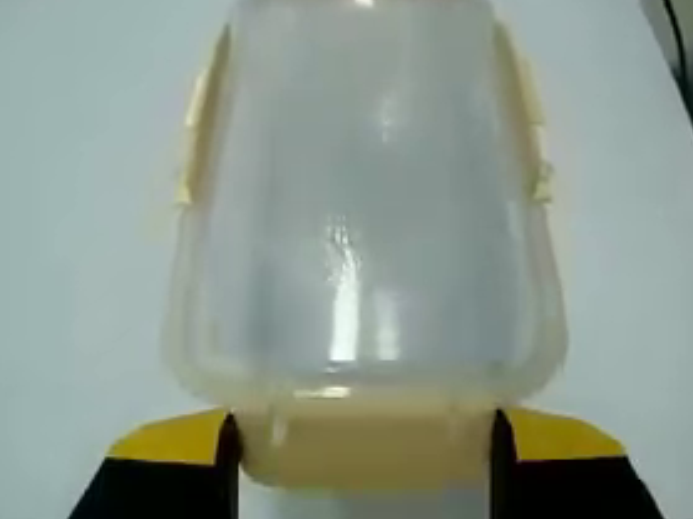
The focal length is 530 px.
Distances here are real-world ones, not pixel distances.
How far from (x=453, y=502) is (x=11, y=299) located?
255mm

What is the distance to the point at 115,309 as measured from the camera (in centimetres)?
25.4

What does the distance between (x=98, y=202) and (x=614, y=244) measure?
0.922 feet

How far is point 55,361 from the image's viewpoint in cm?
24.7

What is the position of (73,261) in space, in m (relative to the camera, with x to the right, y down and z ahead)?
(-0.153, 0.007, 0.267)

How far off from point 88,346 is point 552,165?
260 mm

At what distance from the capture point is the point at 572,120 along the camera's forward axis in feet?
0.88

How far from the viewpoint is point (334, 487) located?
4.68 inches

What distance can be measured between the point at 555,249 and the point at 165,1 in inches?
12.51

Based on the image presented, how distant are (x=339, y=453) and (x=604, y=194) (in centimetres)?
20.4

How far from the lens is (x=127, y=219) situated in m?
0.27

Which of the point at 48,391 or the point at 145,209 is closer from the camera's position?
the point at 48,391

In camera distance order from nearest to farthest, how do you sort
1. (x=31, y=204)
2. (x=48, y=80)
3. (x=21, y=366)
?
(x=21, y=366) → (x=31, y=204) → (x=48, y=80)

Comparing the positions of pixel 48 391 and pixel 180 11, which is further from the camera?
pixel 180 11

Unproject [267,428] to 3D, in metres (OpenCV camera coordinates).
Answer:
(-0.019, 0.040, 0.118)

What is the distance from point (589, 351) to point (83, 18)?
41.4 cm

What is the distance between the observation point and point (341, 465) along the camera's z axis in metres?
0.12

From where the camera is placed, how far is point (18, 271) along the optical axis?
26.9 centimetres

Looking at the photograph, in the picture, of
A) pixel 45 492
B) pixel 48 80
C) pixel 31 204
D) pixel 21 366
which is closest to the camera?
pixel 45 492

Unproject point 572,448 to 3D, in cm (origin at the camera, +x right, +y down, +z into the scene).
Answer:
(4.3, 3.9, 9.2)

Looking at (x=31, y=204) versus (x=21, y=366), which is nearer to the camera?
(x=21, y=366)

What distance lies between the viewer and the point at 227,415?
0.11 m

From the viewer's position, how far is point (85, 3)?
355 mm
